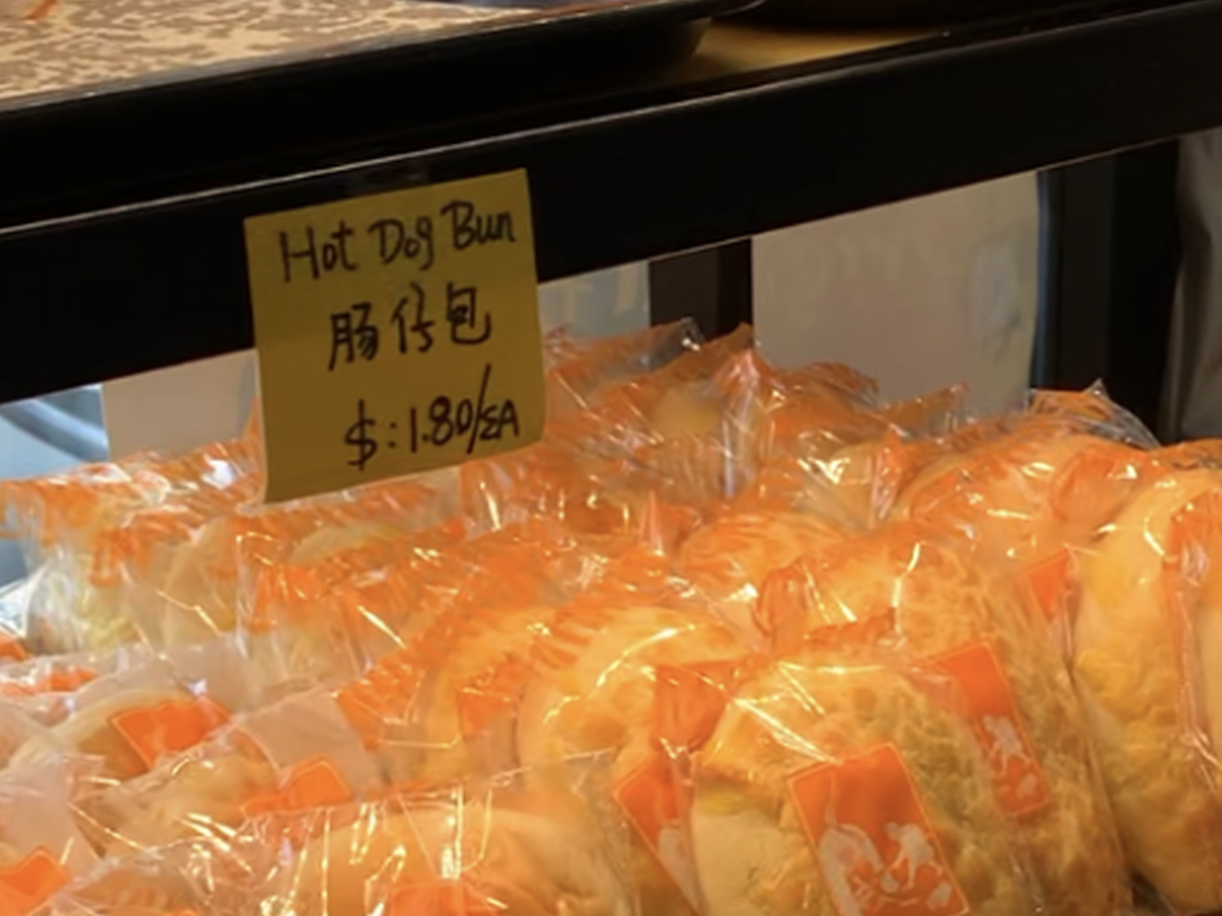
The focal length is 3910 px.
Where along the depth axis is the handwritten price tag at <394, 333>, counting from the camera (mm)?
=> roughly 1136 mm
